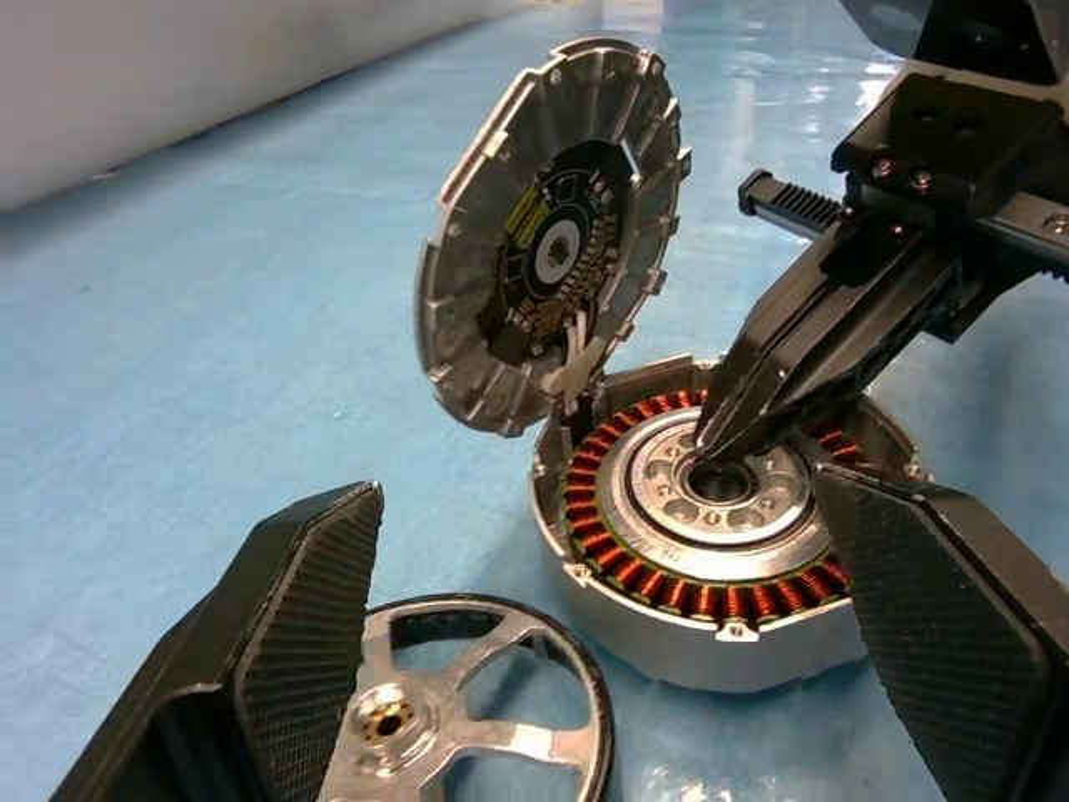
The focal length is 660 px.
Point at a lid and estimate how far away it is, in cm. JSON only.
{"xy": [540, 268], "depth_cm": 14.7}
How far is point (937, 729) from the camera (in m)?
0.074
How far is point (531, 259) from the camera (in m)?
0.144
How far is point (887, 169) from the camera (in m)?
0.154
